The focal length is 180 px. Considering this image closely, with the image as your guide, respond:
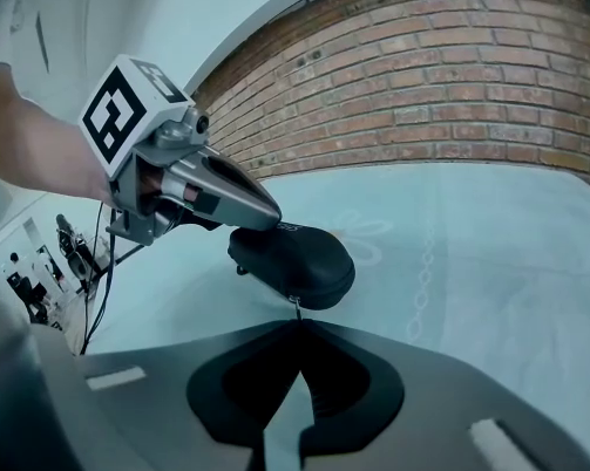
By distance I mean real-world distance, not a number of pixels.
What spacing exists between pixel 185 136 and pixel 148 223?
8.5 centimetres

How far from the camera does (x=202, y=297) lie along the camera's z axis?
0.208 metres

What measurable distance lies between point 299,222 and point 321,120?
1.698 ft

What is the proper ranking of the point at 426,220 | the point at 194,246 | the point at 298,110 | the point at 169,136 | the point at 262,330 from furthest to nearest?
the point at 298,110, the point at 194,246, the point at 426,220, the point at 169,136, the point at 262,330

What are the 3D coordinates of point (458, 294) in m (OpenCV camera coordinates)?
(0.135, 0.050, 0.111)

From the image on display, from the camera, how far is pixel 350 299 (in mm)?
150

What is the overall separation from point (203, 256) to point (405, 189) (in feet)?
1.355

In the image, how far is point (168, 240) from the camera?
46.7cm

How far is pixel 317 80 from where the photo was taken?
0.525 metres

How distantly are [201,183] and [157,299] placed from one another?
8.70 inches

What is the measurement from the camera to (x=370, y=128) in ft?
1.732

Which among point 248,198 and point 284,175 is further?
point 284,175

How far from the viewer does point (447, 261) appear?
0.142 meters

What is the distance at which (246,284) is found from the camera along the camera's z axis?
207mm

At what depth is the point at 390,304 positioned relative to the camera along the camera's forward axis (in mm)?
132

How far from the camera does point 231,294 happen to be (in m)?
0.199

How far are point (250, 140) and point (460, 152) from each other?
918mm

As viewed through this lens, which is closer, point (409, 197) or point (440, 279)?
point (440, 279)

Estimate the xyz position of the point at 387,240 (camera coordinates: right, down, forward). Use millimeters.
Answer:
(114, 7, 203)

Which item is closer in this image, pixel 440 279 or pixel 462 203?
pixel 440 279

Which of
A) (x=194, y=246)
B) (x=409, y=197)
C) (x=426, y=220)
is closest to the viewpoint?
(x=426, y=220)

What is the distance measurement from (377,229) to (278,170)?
737 millimetres

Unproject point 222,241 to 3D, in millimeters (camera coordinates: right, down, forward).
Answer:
(-144, 13, 340)
